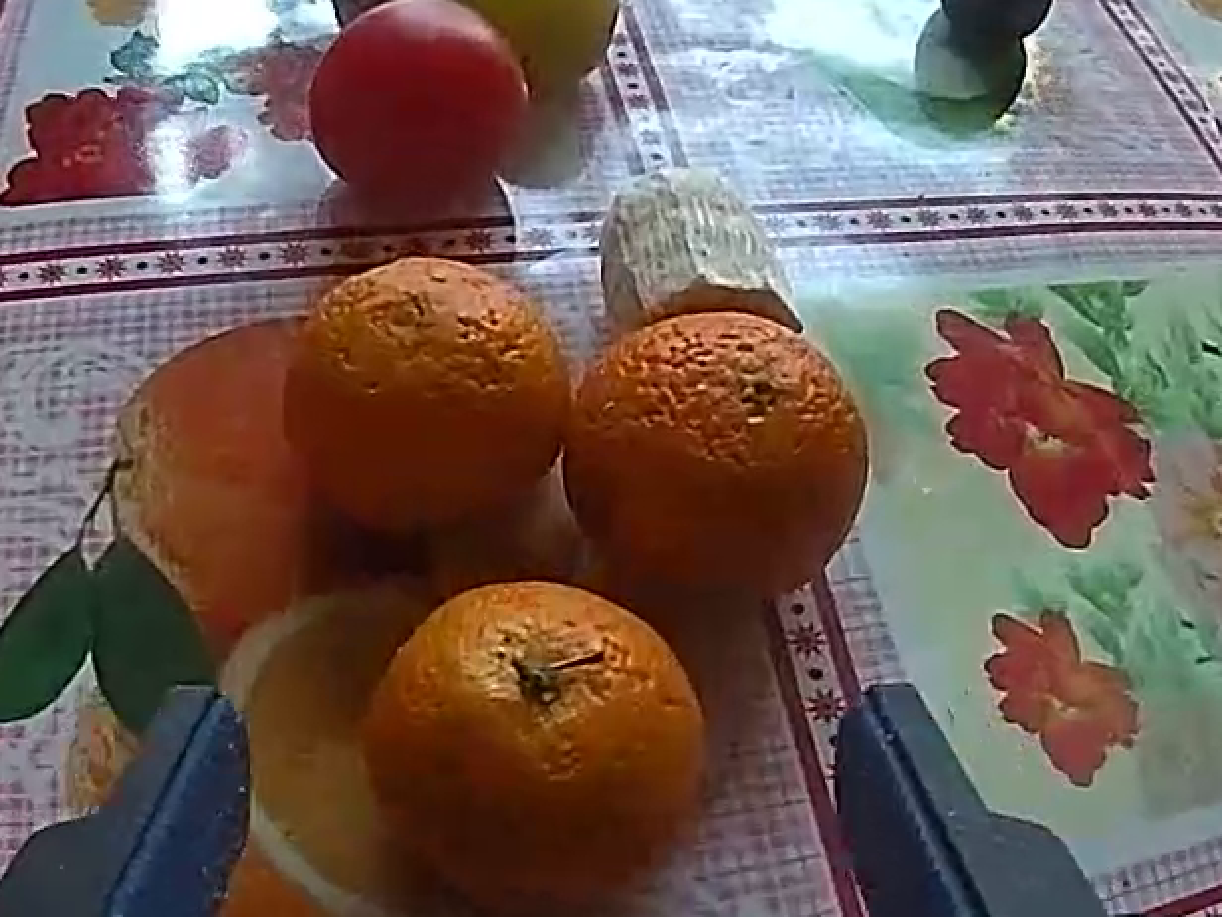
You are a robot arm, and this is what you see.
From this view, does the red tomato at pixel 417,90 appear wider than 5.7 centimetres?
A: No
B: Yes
A
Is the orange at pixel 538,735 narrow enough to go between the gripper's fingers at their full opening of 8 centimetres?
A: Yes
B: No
A
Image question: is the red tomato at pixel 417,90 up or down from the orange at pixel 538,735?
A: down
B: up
B
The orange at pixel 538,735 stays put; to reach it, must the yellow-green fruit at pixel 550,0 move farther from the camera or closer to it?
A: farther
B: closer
B
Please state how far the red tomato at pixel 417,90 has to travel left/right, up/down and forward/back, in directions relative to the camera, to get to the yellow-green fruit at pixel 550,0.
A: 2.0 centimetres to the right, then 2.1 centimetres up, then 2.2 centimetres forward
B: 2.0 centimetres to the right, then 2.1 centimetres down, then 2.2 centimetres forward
A
